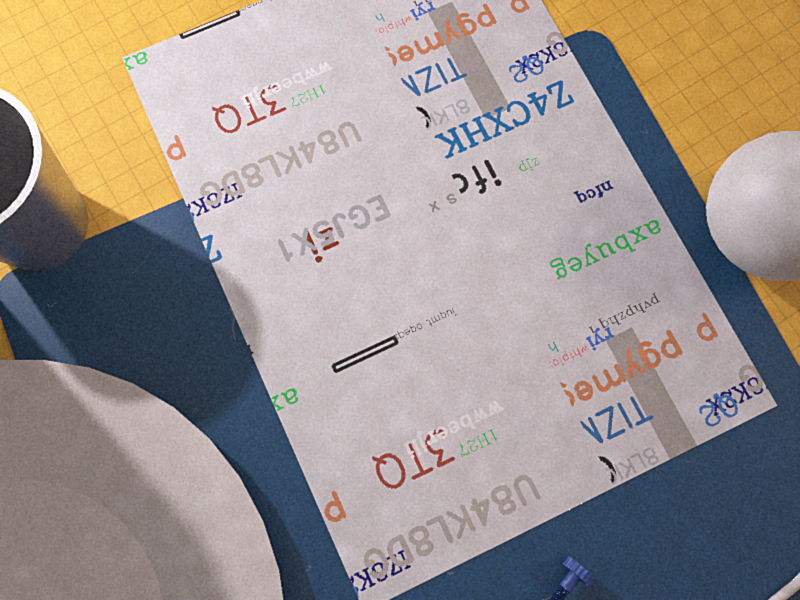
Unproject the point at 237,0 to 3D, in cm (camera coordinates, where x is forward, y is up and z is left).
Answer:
(43.9, 15.7, 8.5)

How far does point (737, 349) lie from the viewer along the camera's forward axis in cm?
39.3

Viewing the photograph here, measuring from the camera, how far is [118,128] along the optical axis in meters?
0.422

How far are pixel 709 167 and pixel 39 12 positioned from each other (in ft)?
1.159

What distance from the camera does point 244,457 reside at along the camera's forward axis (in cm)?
38.2

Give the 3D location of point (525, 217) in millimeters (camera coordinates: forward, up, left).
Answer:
(409, 40, -61)

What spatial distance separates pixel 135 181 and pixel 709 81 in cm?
29.4

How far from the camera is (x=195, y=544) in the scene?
14.28 inches

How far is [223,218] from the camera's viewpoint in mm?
409

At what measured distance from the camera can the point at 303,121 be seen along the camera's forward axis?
42.2 centimetres

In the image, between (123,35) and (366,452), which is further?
(123,35)

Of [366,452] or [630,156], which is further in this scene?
[630,156]

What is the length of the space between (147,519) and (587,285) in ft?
0.749

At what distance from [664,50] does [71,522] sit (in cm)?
36.7

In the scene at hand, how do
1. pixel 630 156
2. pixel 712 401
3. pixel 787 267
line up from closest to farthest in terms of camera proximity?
pixel 787 267 < pixel 712 401 < pixel 630 156

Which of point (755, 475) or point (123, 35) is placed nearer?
point (755, 475)

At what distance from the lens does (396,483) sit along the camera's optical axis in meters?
0.379

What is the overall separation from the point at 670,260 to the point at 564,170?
0.067 metres

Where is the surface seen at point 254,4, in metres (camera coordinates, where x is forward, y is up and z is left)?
(0.438, 0.154, 0.076)

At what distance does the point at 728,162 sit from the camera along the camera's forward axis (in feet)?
1.219

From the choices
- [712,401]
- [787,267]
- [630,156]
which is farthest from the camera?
[630,156]

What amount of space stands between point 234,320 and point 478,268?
0.119 meters

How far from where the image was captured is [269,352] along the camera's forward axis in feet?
1.291
